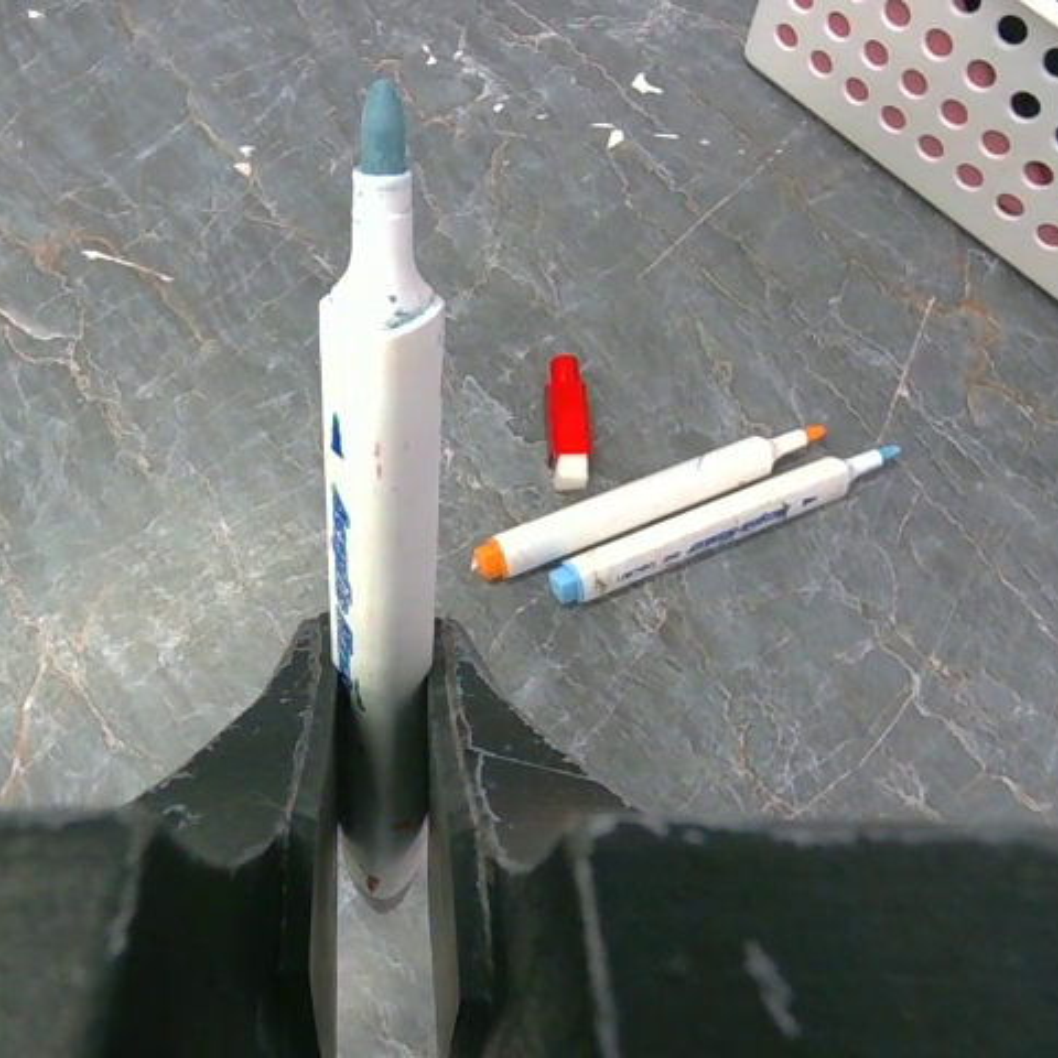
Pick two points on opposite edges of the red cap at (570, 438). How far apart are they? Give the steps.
Actual size ≈ 4.3 cm
Edges: (565, 353), (573, 490)
Size in pixels = sqrt((573 - 565)^2 + (490 - 353)^2) = 137 px
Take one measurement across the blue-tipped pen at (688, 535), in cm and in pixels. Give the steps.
Actual size ≈ 11.3 cm
Edges: (555, 590), (898, 451)
Size in pixels = sqrt((898 - 555)^2 + (590 - 451)^2) = 370 px
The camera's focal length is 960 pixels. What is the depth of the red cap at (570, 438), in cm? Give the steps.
Distance = focal length * actual size / size in pixels = 960 * 4.3 / 137 = 30.1 cm
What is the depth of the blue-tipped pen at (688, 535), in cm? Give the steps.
Distance = focal length * actual size / size in pixels = 960 * 11.3 / 370 = 29.3 cm
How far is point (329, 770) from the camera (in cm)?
9.4
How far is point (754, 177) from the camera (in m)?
0.318
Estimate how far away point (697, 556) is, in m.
0.281
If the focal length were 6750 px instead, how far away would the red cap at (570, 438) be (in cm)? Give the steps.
Distance = focal length * actual size / size in pixels = 6750 * 4.3 / 137 = 211.9 cm
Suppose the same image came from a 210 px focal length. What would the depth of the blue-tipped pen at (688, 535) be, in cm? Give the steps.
Distance = focal length * actual size / size in pixels = 210 * 11.3 / 370 = 6.4 cm
